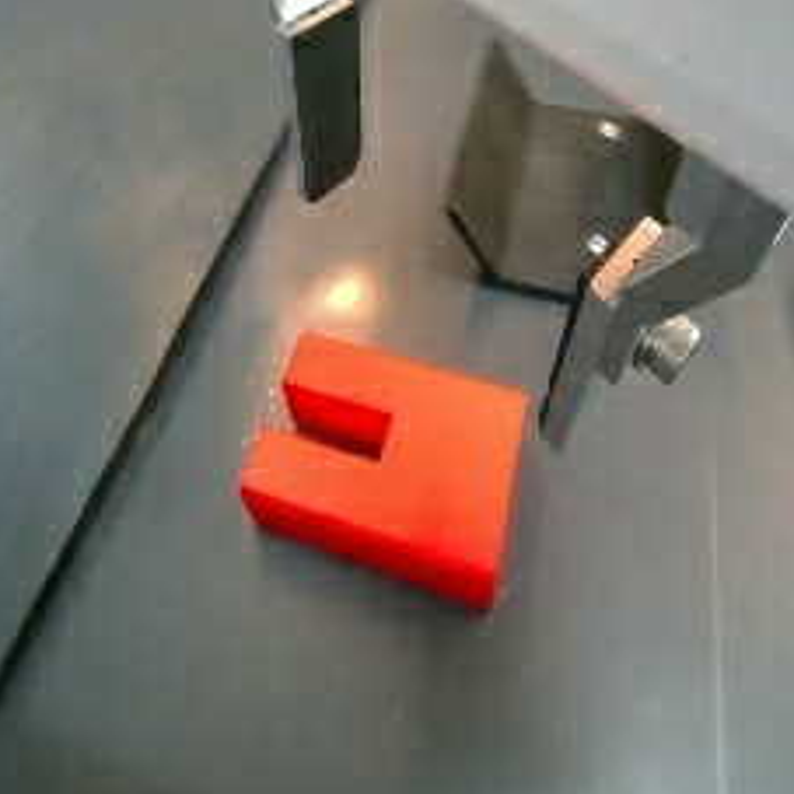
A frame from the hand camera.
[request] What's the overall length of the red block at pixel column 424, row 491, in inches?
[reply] about 3.8 inches
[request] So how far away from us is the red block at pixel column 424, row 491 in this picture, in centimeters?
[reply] about 20.4 centimeters
